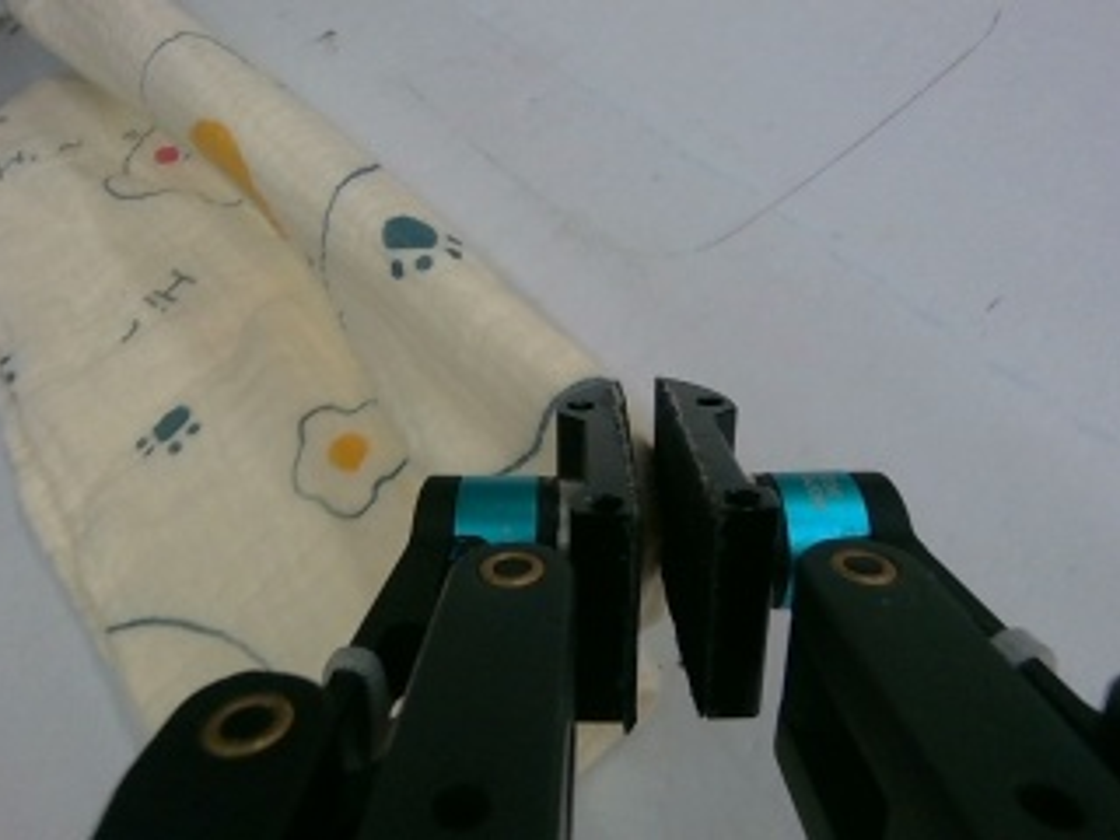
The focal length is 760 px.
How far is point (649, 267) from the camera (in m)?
0.186
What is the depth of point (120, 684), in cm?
15.7
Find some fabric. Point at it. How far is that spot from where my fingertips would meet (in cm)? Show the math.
Where the fingertips would meet: pixel (619, 463), depth ≈ 11.2 cm
Fabric: pixel (264, 351), depth ≈ 19.1 cm
Forward = object depth - fingertip depth = 19.1 - 11.2 = 7.9 cm
Right of the fingertips ≈ -8.3 cm
Down from the fingertips ≈ -2.3 cm
Straight-line distance = √(forward² + right² + down²) = √(7.9² + (-8.3)² + (-2.3)²) = 11.7 cm
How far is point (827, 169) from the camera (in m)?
0.192
